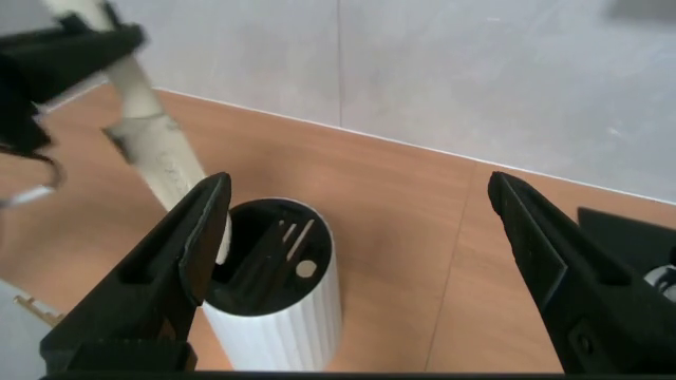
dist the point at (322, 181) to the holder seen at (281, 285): 16.6 inches
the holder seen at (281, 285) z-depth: 12.8 inches
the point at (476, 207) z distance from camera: 25.8 inches
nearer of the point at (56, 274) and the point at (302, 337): the point at (302, 337)
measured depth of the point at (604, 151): 23.2 inches
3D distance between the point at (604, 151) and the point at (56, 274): 37.9 inches
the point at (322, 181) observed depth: 28.8 inches
